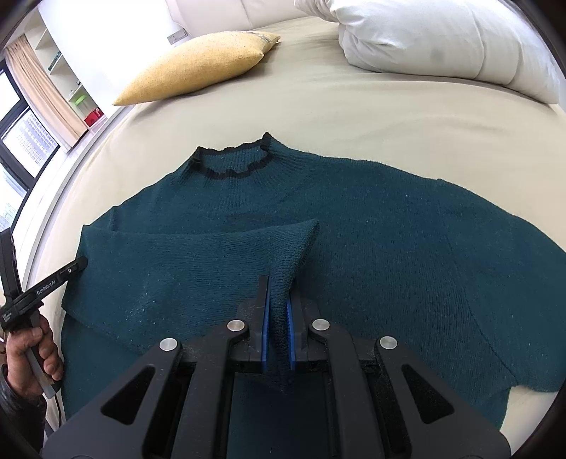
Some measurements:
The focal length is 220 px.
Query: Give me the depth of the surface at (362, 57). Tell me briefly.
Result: Close to 10.0 in.
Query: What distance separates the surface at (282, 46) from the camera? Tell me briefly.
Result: Roughly 18.4 in.
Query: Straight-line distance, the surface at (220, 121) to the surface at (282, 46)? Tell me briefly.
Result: 17.1 in or so.
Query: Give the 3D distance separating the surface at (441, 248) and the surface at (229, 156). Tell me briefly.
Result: The distance is about 8.5 in.
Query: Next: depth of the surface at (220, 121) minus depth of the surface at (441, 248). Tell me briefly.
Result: Approximately 6.6 in.
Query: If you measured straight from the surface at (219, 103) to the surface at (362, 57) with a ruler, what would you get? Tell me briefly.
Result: Around 10.3 in, point to point.
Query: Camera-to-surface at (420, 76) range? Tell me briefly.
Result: It's about 8.8 in away.
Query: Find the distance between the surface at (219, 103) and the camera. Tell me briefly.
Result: It's 13.0 in away.
